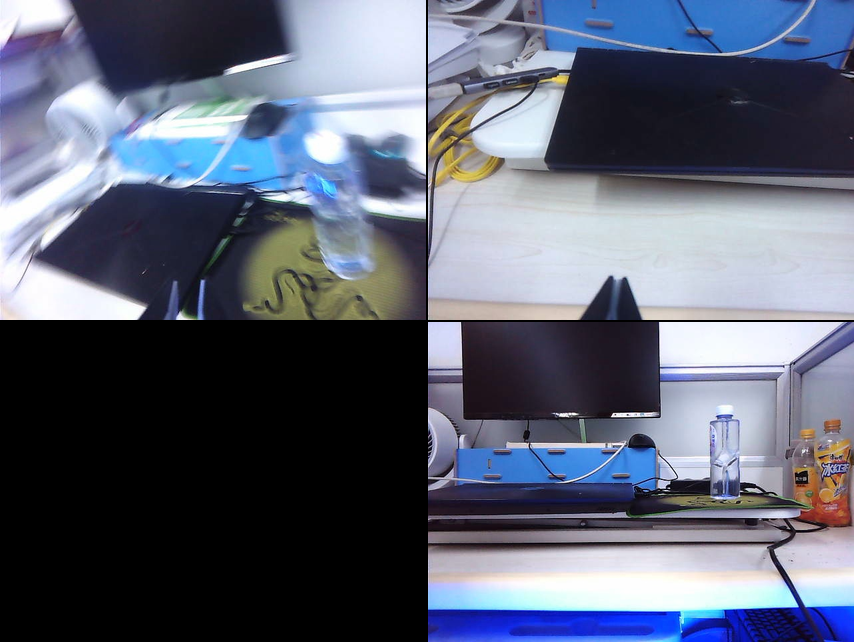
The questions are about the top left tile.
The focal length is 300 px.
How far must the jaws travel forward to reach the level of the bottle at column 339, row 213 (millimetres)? Close to 193 millimetres.
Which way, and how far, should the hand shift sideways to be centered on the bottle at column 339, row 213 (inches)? Around 5.5 inches right.
